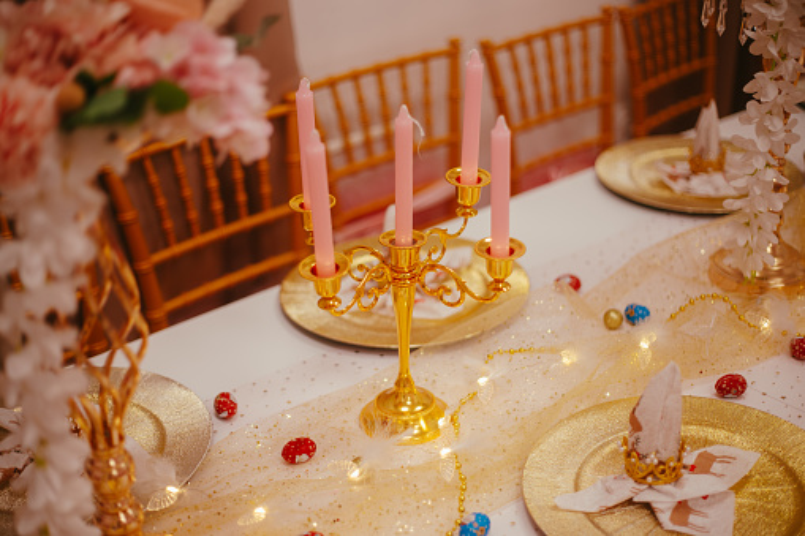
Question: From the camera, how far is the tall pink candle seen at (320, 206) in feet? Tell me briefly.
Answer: Somewhere near 4.1 feet.

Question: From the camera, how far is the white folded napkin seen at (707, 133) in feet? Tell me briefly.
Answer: Somewhere near 6.3 feet.

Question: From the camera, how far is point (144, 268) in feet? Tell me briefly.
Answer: Somewhere near 6.4 feet.

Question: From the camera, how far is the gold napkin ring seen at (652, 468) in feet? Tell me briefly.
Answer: Somewhere near 4.2 feet.

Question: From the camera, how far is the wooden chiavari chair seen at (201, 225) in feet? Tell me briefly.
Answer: Somewhere near 8.5 feet.

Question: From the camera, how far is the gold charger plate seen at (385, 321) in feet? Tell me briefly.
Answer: Somewhere near 5.3 feet.

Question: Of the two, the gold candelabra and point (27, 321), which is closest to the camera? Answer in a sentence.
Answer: It's point (27, 321).

